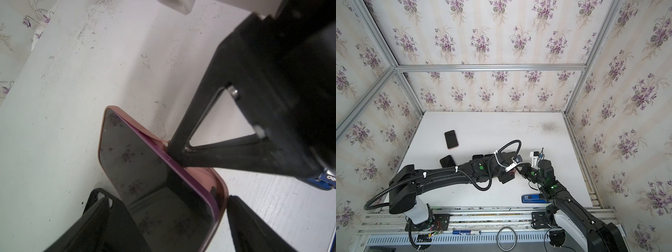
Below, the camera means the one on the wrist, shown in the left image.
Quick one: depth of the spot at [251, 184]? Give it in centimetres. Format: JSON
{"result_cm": 19.2}
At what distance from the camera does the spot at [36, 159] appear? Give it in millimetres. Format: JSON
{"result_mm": 316}
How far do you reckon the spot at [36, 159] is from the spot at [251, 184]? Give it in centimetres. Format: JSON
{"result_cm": 42.3}
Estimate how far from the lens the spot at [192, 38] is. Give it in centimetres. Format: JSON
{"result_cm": 26.5}
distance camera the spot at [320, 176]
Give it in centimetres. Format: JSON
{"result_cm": 14.9}
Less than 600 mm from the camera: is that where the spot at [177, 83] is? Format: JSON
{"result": true}
